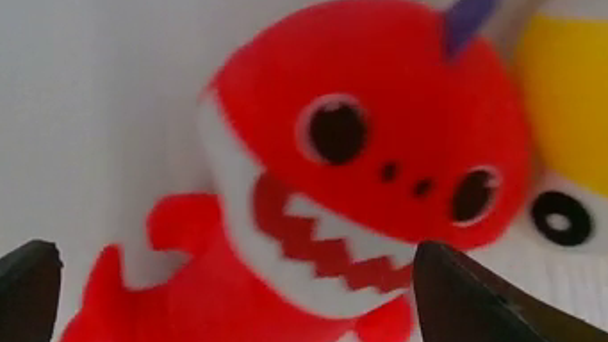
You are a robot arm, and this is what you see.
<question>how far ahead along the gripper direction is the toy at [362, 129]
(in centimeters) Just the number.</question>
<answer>7.2</answer>
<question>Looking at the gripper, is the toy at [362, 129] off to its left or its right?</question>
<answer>right</answer>
